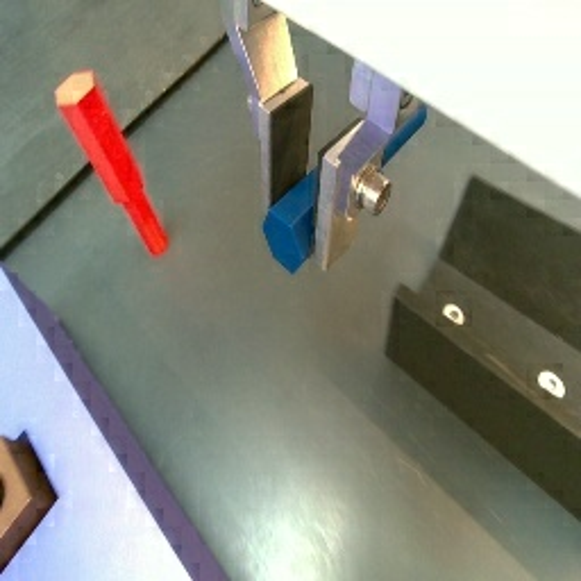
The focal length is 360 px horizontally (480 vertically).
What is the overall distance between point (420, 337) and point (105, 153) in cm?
18.4

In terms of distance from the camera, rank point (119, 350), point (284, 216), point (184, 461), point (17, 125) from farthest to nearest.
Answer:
point (17, 125) → point (119, 350) → point (184, 461) → point (284, 216)

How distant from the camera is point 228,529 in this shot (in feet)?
0.589

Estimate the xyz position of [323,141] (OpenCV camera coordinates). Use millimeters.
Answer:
(32, -91, 284)

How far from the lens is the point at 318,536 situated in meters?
0.172

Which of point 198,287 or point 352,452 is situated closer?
point 352,452

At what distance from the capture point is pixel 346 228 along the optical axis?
0.444 ft

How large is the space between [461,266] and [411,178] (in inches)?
2.71

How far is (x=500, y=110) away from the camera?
0.063 m

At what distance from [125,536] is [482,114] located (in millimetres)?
152

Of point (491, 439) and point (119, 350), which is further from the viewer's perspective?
point (119, 350)

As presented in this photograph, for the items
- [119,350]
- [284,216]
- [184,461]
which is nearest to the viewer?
[284,216]

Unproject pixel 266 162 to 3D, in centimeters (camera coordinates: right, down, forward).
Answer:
(-0.7, -3.8, 13.9)

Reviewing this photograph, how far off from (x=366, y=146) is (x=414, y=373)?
0.370ft

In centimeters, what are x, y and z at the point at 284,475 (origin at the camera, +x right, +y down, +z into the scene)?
(0.1, 7.2, 18.6)

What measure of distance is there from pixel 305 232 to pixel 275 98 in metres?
0.040

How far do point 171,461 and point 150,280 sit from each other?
0.101m

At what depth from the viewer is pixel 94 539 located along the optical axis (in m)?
0.136

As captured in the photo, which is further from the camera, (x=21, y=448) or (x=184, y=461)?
(x=184, y=461)

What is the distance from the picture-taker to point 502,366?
5.66 inches

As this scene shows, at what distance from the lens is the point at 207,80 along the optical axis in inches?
13.58

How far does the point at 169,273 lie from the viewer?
25.4 cm

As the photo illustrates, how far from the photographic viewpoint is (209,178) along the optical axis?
288 millimetres
